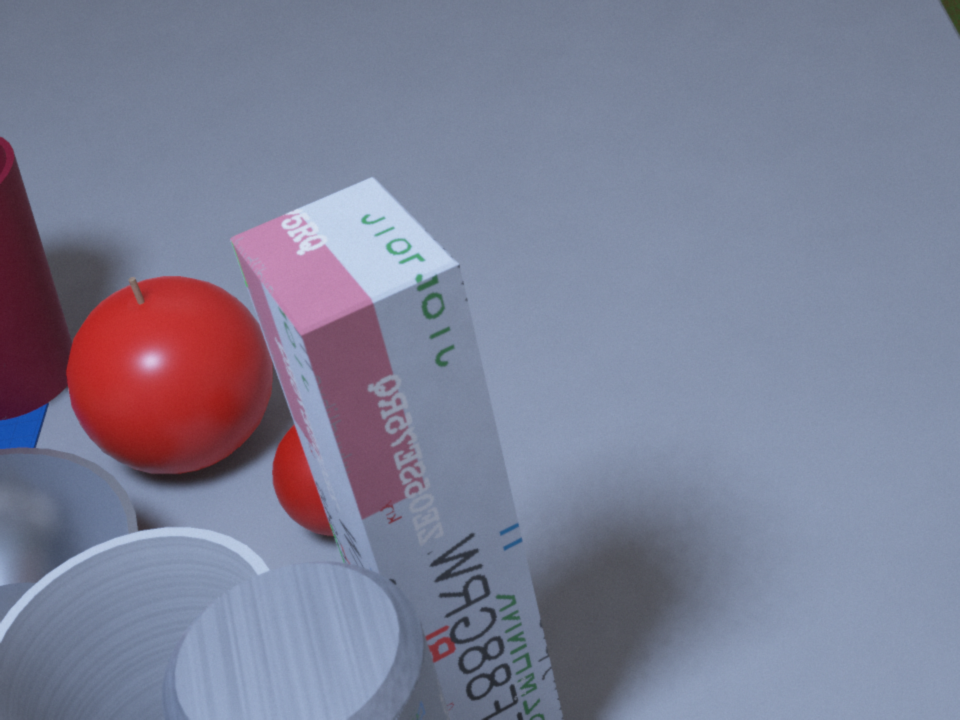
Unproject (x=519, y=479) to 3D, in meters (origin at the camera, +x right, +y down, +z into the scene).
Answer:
(0.014, 0.042, 0.495)

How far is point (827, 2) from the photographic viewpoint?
72.0 centimetres

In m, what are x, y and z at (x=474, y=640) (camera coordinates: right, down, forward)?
(-0.001, 0.071, 0.358)

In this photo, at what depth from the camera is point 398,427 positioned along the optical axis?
310mm

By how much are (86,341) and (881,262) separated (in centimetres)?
30.1

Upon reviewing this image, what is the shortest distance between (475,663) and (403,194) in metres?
0.328

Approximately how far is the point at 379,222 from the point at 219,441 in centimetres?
21.2

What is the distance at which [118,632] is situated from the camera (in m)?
0.374

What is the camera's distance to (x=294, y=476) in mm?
465

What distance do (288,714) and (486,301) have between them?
12.86 inches

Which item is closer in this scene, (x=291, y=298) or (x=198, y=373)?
(x=291, y=298)

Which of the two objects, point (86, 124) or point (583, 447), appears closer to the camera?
point (583, 447)

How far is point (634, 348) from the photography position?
0.538 metres

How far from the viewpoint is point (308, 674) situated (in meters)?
0.272

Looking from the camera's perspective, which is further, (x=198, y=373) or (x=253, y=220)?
(x=253, y=220)

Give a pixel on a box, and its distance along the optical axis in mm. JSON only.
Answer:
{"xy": [404, 434], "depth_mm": 312}

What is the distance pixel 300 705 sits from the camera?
10.51 inches

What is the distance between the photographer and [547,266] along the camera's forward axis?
1.931 feet
